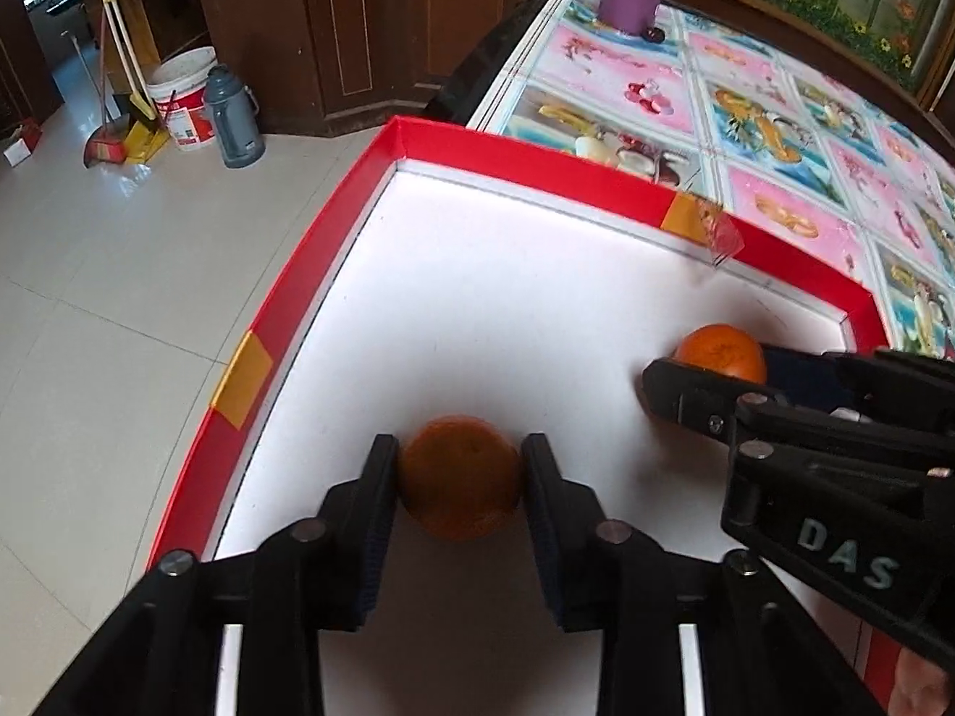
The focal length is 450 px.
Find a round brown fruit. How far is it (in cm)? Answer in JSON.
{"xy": [460, 475], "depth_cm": 9.8}
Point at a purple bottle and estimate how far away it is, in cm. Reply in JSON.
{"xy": [628, 4], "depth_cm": 31.7}
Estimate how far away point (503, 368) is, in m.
0.143
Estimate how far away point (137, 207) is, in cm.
120.9
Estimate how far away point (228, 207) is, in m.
1.193
